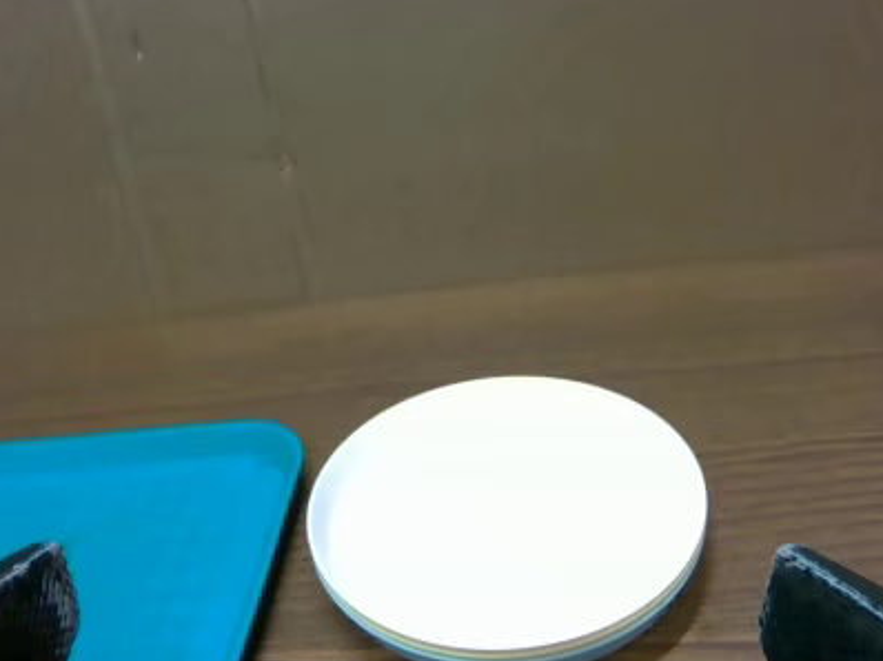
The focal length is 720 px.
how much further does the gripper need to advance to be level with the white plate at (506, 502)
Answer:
approx. 8.5 in
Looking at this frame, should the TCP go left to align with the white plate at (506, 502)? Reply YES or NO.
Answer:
NO
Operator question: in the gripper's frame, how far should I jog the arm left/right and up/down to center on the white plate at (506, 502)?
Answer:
right by 1.7 in, then down by 6.3 in
